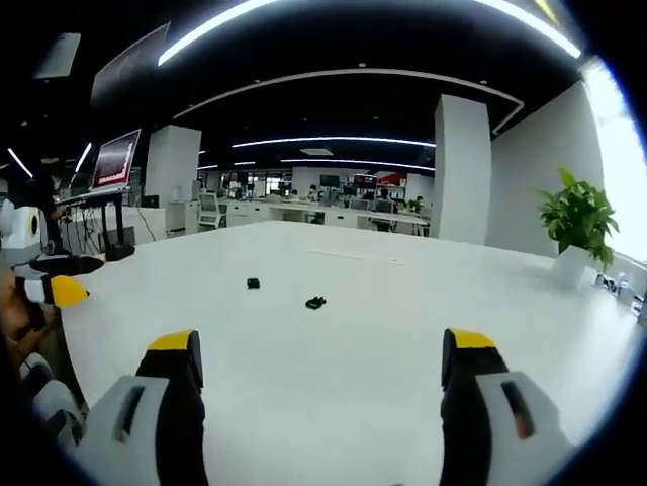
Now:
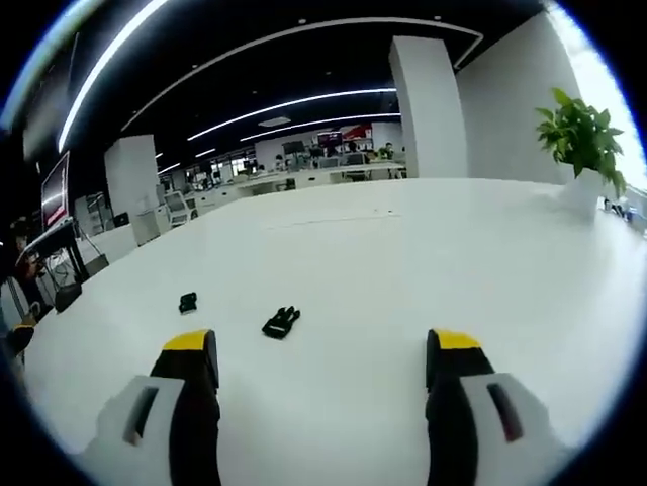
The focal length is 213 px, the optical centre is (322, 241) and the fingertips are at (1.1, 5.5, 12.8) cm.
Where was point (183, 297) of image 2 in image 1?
[248, 280]
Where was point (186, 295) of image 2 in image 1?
[251, 279]
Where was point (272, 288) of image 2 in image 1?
[310, 287]
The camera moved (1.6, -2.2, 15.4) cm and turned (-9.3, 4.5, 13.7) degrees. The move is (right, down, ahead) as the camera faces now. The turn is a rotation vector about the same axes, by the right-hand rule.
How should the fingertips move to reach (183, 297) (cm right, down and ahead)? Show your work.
Match in image 1: (248, 280)
Lens distortion: too large to triangulate
Depth by eye ≈ 20.5 cm
Right of the camera ≈ -16.4 cm
Down from the camera ≈ 6.6 cm
From the fingertips = (right, down, depth) − fingertips = (-16.4, 6.6, 20.5) − (1.1, 5.5, 12.8) = (-17.5, 1.1, 7.7) cm
Is that point where the fingertips would close? no
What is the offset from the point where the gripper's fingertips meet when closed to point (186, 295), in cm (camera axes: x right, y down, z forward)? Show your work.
Match in image 1: (251, 279)
Lens distortion: too large to triangulate
Depth by eye ≈ 21.0 cm
Right of the camera ≈ -16.3 cm
Down from the camera ≈ 6.4 cm
From the fingertips = (right, down, depth) − fingertips = (-16.3, 6.4, 21.0) − (1.1, 5.5, 12.8) = (-17.4, 0.9, 8.2) cm
Is that point where the fingertips would close? no
